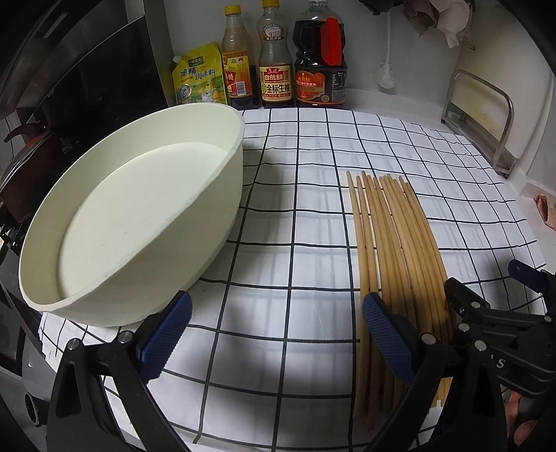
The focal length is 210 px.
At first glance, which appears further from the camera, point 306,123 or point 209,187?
point 306,123

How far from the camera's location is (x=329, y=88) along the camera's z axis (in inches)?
11.91

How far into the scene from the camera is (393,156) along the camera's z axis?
0.831 feet

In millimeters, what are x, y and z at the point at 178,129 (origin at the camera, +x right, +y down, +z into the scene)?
(-138, -146, 249)

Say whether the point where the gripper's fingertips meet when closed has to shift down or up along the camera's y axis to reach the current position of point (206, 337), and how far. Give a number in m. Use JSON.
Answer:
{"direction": "down", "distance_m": 0.037}

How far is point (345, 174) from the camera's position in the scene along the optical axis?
0.755ft

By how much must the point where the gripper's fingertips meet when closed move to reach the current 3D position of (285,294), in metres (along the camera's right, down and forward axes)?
(0.006, 0.009, 0.019)

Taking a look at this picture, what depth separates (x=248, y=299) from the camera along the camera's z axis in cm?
14.9

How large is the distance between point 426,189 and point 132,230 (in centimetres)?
32.7

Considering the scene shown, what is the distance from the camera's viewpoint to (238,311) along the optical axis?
0.14 m

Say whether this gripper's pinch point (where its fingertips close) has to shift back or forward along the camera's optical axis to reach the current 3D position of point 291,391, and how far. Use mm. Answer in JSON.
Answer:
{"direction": "back", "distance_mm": 25}

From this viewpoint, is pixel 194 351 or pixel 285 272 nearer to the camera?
pixel 194 351

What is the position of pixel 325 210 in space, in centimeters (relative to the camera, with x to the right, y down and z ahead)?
(4.6, -2.2, 19.8)

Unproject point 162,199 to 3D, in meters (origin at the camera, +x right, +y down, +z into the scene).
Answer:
(-0.118, -0.035, 0.193)

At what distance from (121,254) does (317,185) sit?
0.676ft

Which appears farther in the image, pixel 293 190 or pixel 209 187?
pixel 293 190

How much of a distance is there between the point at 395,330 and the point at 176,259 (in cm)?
11.5

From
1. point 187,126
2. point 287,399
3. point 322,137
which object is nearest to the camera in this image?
point 287,399

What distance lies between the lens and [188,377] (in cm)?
10.8

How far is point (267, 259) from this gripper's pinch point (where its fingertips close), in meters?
0.04

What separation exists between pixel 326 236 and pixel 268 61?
0.35m

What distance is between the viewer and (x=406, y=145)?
0.877 ft

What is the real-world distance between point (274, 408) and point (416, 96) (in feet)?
1.98

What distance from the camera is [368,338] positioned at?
122 mm

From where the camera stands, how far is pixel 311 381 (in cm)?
10.9

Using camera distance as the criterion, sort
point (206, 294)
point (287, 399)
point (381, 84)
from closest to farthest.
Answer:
point (287, 399), point (206, 294), point (381, 84)

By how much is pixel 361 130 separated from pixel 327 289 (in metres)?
0.26
